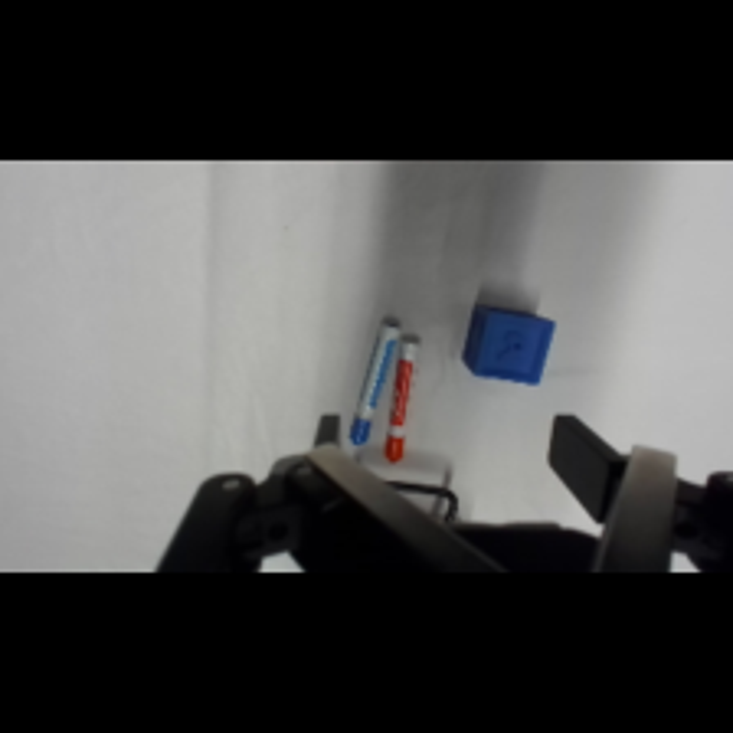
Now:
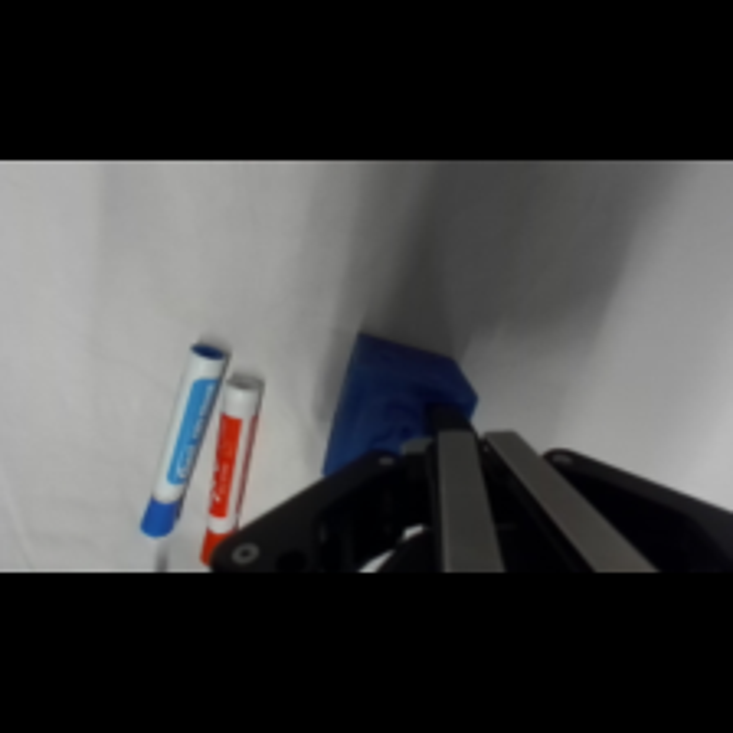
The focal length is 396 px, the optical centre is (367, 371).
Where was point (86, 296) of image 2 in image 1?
[321, 303]
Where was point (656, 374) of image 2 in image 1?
[644, 308]
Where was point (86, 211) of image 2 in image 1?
[324, 257]
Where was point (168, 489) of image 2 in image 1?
[368, 411]
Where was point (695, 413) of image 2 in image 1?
[672, 329]
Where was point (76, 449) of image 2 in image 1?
[308, 396]
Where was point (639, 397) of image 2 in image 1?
[637, 323]
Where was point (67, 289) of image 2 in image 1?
[310, 301]
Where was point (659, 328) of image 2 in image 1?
[641, 282]
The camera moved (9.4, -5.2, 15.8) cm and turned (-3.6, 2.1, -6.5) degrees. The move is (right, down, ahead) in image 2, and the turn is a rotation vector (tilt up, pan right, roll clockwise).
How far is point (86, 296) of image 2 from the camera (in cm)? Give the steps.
Same point in image 1: (321, 303)
Lens distortion: small
Without the rotation = (321, 303) rotated by (3.6, -2.1, 6.5) degrees = (315, 271)
Shift in x = 315 - 86 = 229 px
Pixels from centre = 315 - 367 = -52 px
Depth = (focal length * move right - pixels from centre * move ahead) / shift = (396 * 9.4 - (-52) * 15.8) / 229 = (3722.4 - (-821.6)) / 229 = 4544 / 229 = 19.8 cm
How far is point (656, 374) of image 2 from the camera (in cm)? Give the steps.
Same point in image 1: (644, 308)
Lens distortion: small
Without the rotation = (644, 308) rotated by (3.6, -2.1, 6.5) degrees = (632, 315)
Shift in y = 315 - 374 = -59 px
Pixels from centre = 315 - 371 = -56 px
Depth = (focal length * move down - pixels from centre * move ahead) / shift = (396 * (-5.2) - (-56) * 15.8) / (-59) = (-2059.2 - (-884.8)) / (-59) = -1174.4 / (-59) = 19.9 cm
